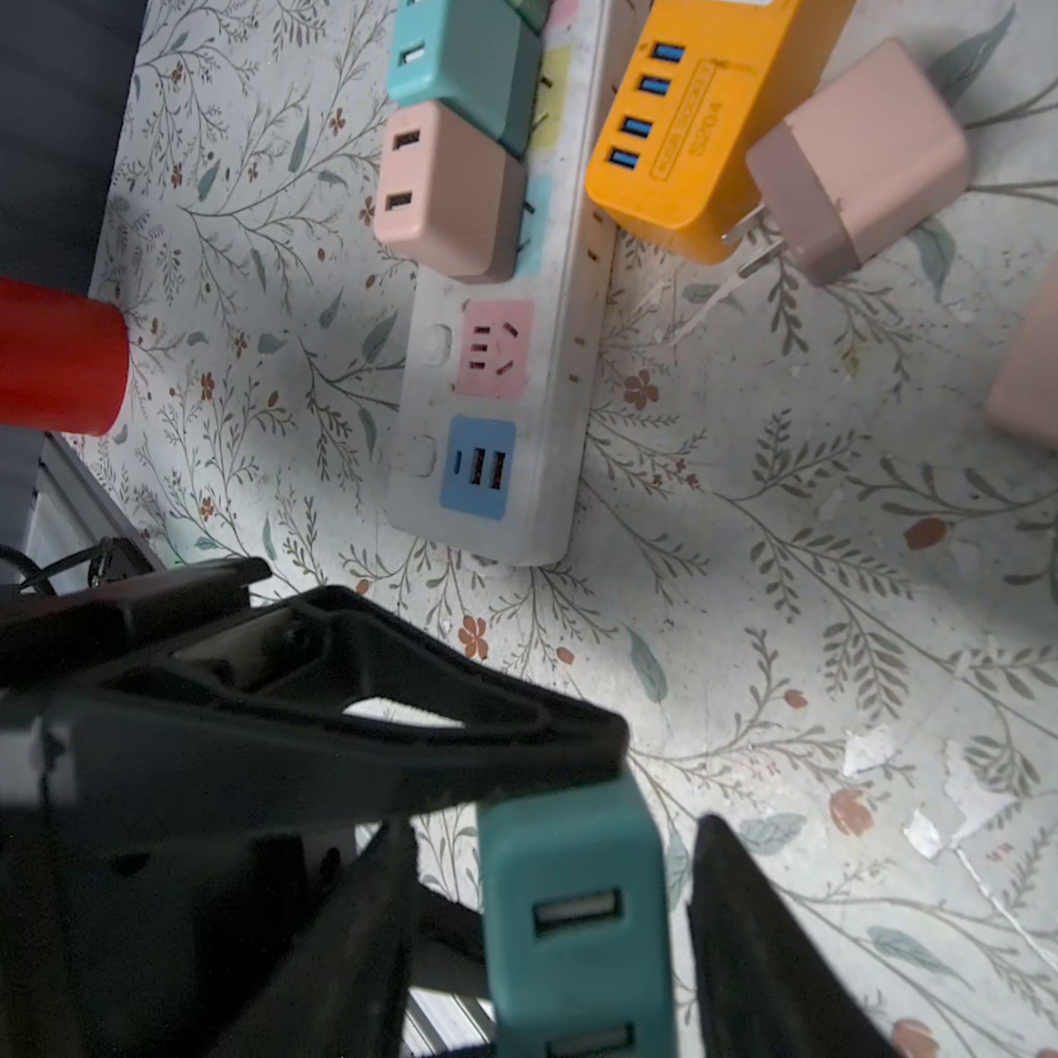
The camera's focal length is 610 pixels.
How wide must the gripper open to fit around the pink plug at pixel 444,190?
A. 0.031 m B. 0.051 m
B. 0.051 m

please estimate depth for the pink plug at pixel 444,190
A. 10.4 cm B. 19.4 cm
B. 19.4 cm

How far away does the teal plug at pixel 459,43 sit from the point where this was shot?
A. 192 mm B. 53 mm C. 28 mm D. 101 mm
A. 192 mm

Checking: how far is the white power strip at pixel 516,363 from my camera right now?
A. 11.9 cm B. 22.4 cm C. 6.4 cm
B. 22.4 cm

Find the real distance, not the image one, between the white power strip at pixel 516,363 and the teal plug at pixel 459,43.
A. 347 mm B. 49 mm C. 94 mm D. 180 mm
C. 94 mm

